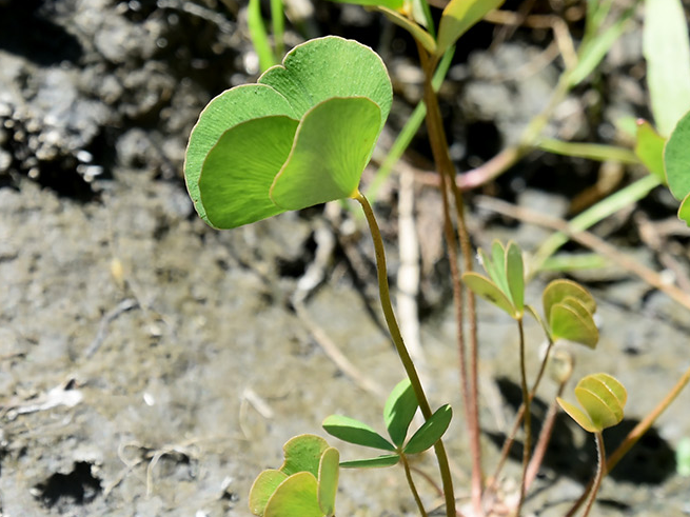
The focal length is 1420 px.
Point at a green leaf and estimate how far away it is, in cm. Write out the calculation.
Pixel: (289, 135)
Endpoints: (195, 202), (383, 64)
Size in pixels = √((383 − 195)² + (202 − 64)²) = 233 px
Real size ≈ 2.1 cm
Distance = focal length × real size ÷ size in pixels = 1420 × 2.1 ÷ 233 = 12.8 cm
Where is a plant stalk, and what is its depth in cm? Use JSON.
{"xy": [442, 452], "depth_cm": 14.1}
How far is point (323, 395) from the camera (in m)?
0.186
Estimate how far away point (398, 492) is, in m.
0.176
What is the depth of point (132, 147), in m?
0.192
